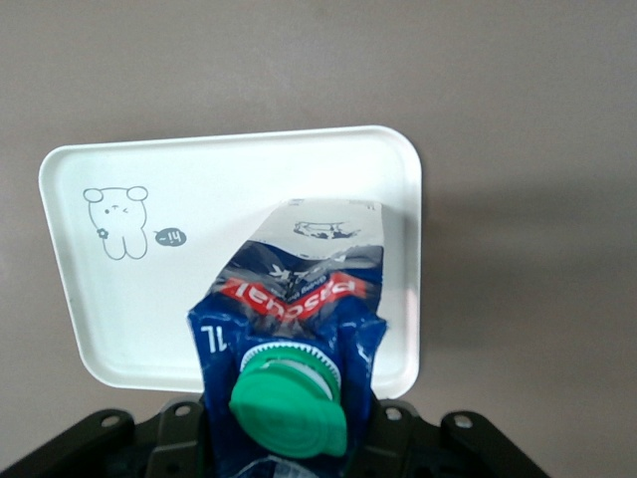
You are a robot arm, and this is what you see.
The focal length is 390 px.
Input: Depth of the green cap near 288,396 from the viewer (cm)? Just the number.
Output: 10
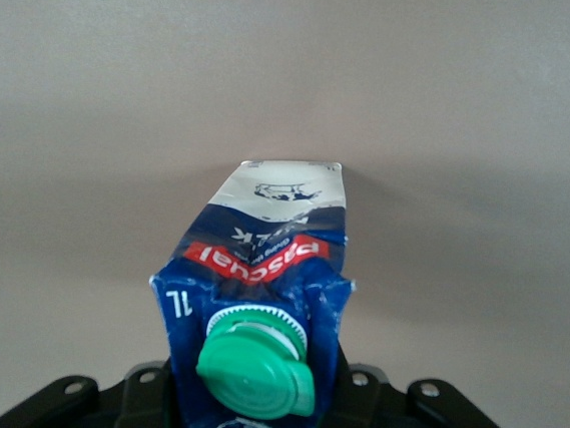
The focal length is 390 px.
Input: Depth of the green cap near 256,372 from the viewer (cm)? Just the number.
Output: 11
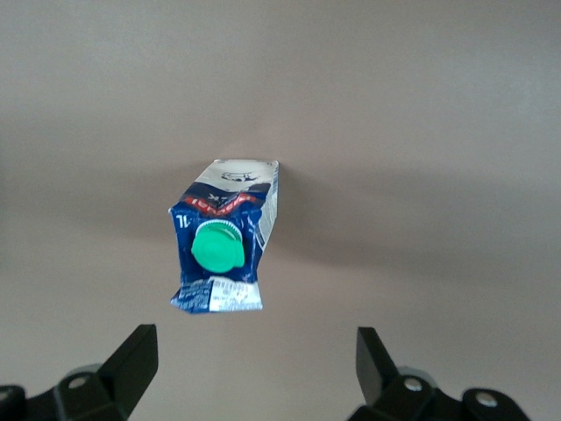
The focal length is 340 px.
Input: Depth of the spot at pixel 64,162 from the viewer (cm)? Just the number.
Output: 41
